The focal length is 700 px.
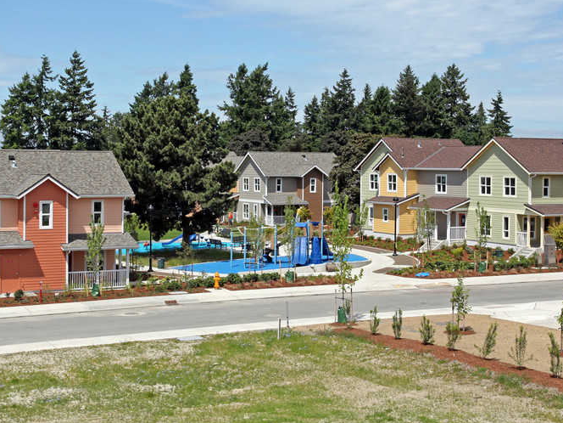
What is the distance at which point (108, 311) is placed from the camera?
1215 inches

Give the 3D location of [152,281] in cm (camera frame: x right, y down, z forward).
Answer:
(-711, 385, 3816)

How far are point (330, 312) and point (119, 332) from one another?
961cm

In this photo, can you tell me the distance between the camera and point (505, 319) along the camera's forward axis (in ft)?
96.0

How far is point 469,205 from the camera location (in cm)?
5825

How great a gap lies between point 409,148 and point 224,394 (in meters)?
50.3

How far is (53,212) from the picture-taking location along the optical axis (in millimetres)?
36404

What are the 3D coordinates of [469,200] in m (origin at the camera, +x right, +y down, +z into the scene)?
(15.12, -0.97, 58.55)

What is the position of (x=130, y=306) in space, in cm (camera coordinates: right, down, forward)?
(-700, 438, 3207)

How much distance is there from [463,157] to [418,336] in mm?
38416

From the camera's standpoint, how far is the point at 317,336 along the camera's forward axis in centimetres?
2530

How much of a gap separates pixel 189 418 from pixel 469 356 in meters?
10.1

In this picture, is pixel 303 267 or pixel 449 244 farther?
pixel 449 244

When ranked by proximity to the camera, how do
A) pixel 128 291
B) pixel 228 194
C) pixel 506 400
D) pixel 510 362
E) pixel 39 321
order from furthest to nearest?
pixel 228 194 → pixel 128 291 → pixel 39 321 → pixel 510 362 → pixel 506 400

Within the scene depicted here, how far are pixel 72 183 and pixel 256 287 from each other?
12.0 meters

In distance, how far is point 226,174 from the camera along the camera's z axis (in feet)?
164

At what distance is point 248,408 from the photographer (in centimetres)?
1645

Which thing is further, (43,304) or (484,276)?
(484,276)

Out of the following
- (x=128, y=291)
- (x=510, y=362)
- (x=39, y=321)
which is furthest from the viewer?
(x=128, y=291)

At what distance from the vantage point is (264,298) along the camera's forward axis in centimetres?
3496

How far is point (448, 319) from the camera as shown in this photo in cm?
2908

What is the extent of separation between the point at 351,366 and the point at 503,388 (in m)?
4.28

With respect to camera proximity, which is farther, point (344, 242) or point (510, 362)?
point (344, 242)
